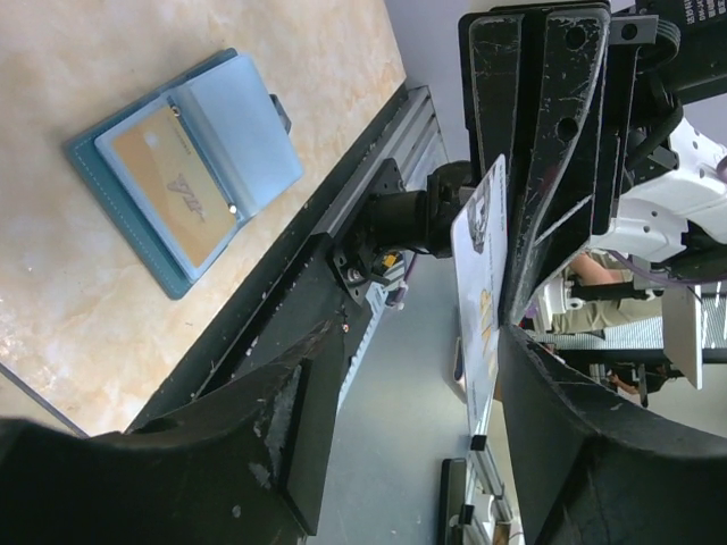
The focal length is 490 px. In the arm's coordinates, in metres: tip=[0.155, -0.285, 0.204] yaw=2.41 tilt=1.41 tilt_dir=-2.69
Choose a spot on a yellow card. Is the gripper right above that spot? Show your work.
Yellow card: pixel (152, 147)
Going straight down, the gripper lands at: (32, 359)
Error right in the picture ≈ 0.029 m
Error up in the picture ≈ 0.123 m
Picture right, in the arm's axes = (cos(yaw), sin(yaw)) = (cos(2.41), sin(2.41)) = (-0.744, 0.668)
Picture up, in the arm's axes = (-sin(yaw), cos(yaw)) = (-0.668, -0.744)
Move = error right * picture right + error up * picture up = 0.029 * (-0.744, 0.668) + 0.123 * (-0.668, -0.744) = (-0.104, -0.072) m
Goal = tip + move = (0.155, -0.285) + (-0.104, -0.072) = (0.051, -0.357) m
Length of the move = sqrt((-0.104)^2 + (-0.072)^2) = 0.126 m
Lined up (within 0.02 m)? 0.126 >= 0.02, so no
